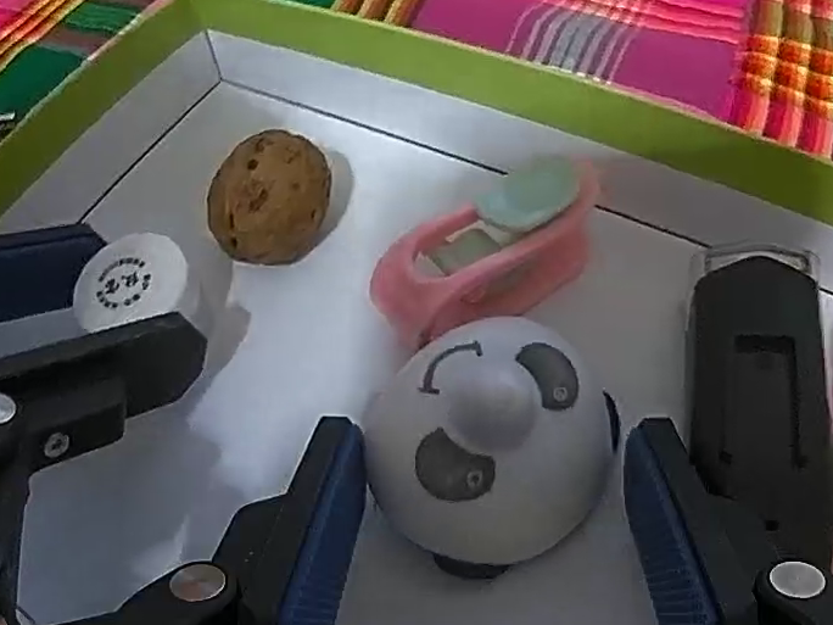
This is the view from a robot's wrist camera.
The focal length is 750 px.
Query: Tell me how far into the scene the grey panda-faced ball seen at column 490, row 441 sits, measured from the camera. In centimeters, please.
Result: 11.5 centimeters.
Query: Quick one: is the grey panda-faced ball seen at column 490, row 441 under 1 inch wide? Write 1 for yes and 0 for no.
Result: 0
